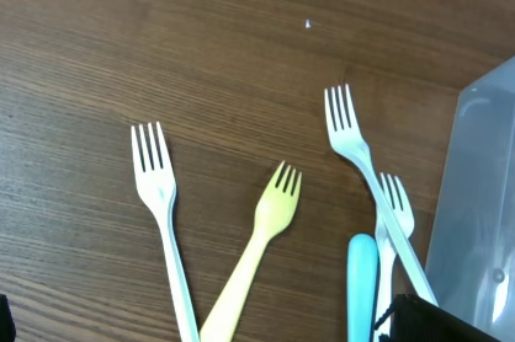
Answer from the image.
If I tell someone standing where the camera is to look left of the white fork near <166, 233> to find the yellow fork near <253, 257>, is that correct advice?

no

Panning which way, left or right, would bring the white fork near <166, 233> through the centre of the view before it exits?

left

